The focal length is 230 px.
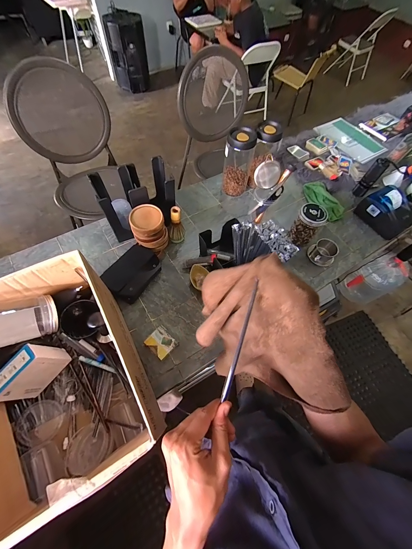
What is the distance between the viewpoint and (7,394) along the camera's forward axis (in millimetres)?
463

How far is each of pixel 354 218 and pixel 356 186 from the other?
17.0 centimetres

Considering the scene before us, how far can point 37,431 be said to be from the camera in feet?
1.714

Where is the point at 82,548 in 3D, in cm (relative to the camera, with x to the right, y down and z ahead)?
(-57.9, 129.0, 107.8)

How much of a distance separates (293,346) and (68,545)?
1582 mm

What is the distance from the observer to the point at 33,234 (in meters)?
1.993

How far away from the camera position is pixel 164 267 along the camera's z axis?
778 millimetres

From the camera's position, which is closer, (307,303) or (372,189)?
(307,303)

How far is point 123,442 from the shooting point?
19.57 inches

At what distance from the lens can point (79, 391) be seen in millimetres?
558

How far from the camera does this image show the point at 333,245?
2.649ft

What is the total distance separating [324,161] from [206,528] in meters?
1.260

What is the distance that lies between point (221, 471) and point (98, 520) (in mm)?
1442

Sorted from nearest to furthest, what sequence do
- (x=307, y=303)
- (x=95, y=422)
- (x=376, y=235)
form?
(x=307, y=303) < (x=95, y=422) < (x=376, y=235)

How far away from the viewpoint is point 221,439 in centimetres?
28.0

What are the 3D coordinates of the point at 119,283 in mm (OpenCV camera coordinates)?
(-263, 29, 699)

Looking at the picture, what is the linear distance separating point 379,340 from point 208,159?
1.820m

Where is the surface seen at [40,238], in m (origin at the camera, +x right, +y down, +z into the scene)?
(-1.464, -0.317, 2.028)

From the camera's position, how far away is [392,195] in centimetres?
86.6

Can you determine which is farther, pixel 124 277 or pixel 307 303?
pixel 124 277

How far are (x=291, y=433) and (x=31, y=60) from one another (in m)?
1.639

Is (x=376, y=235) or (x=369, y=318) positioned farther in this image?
(x=369, y=318)

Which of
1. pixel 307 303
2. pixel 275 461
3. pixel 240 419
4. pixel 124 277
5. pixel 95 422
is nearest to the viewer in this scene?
pixel 307 303
